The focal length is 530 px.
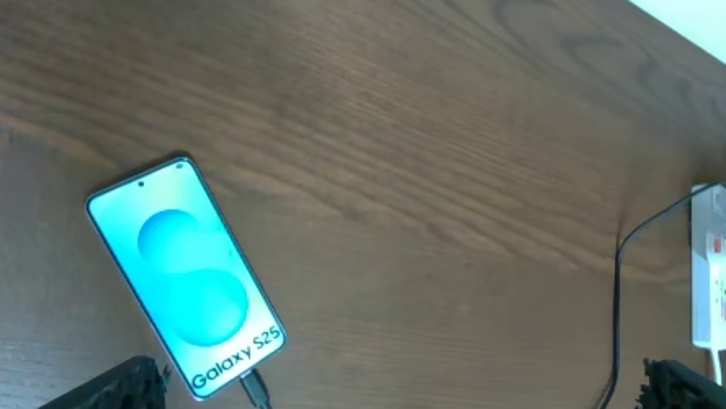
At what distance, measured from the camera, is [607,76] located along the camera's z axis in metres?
0.603

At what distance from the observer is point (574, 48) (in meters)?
0.580

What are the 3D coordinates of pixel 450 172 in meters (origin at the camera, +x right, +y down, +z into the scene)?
(0.079, -0.029, 0.473)

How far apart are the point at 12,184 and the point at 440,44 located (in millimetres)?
347

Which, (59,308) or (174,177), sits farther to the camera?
(174,177)

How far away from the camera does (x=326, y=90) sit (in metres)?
0.423

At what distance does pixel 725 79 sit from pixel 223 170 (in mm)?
750

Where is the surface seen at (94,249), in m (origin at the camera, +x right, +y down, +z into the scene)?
(-0.163, 0.027, 0.334)

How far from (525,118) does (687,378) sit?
477 mm

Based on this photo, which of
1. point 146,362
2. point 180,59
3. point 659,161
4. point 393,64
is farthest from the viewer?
point 659,161

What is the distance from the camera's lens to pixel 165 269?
343 mm

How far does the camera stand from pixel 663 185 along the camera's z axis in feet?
2.074

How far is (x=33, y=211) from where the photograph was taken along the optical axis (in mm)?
321

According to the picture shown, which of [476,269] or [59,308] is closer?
[59,308]

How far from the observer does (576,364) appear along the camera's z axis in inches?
20.61

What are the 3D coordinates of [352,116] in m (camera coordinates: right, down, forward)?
(-0.008, -0.071, 0.431)

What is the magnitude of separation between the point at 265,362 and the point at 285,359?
0.048ft

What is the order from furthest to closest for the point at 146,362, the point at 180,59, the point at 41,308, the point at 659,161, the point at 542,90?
the point at 659,161, the point at 542,90, the point at 180,59, the point at 41,308, the point at 146,362

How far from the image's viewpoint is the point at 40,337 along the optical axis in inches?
12.45

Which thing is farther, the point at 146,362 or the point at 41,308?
the point at 41,308

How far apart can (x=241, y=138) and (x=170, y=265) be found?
0.333 ft

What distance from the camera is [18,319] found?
312 millimetres

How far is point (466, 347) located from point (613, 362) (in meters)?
0.206
